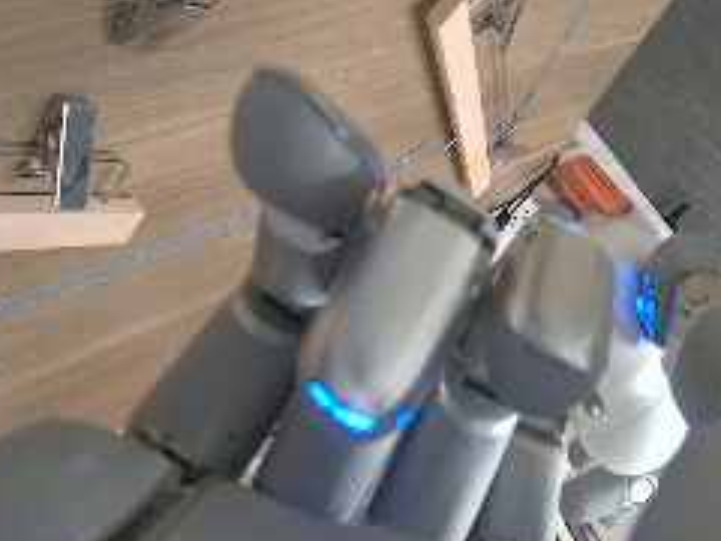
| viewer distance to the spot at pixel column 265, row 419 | 9.7cm |
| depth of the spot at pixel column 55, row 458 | 7.5cm |
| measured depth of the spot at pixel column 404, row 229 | 8.2cm |
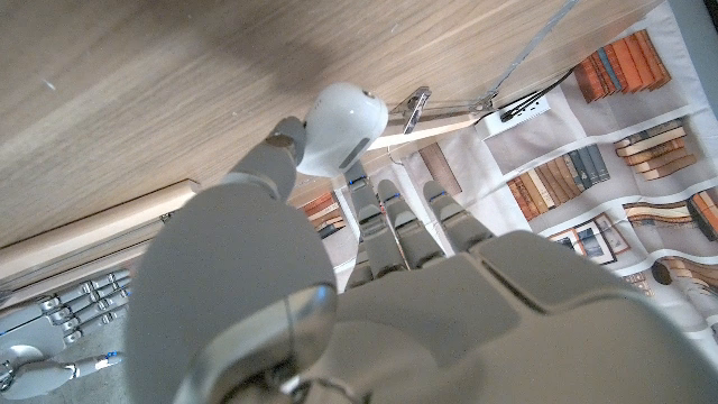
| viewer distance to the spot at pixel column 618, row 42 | 54.8cm |
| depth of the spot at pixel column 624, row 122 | 55.0cm |
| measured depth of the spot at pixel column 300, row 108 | 19.5cm |
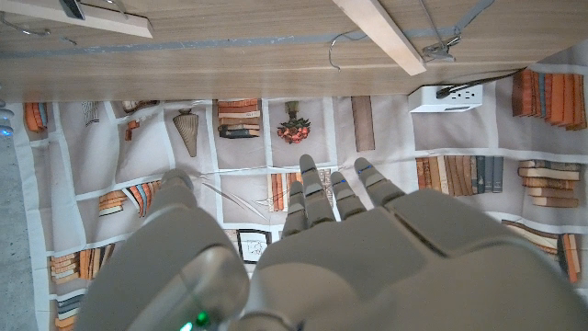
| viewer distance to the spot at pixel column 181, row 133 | 62.4cm |
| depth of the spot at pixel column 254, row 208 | 60.6cm |
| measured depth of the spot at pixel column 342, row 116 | 57.7cm |
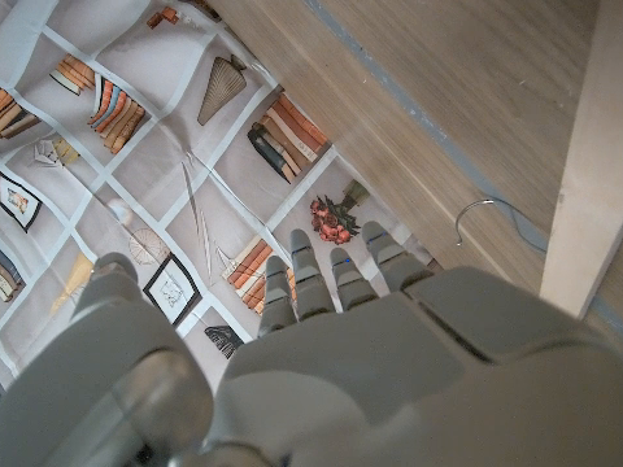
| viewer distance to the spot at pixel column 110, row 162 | 53.5cm |
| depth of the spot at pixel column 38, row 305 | 54.9cm |
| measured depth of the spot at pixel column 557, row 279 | 24.5cm |
